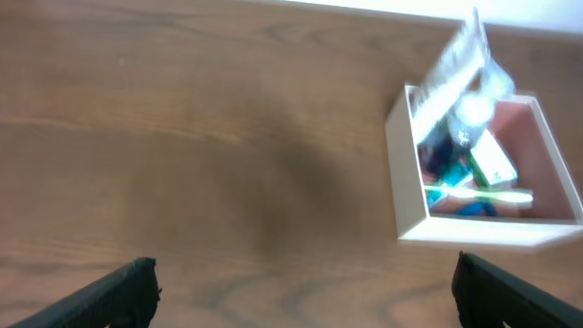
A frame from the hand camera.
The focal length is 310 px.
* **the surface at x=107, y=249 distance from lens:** 15.0 inches
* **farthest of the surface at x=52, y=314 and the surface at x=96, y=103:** the surface at x=96, y=103
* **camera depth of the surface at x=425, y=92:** 15.7 inches
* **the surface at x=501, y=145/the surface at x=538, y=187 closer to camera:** the surface at x=538, y=187
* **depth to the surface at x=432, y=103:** 15.2 inches
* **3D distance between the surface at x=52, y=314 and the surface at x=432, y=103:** 16.1 inches
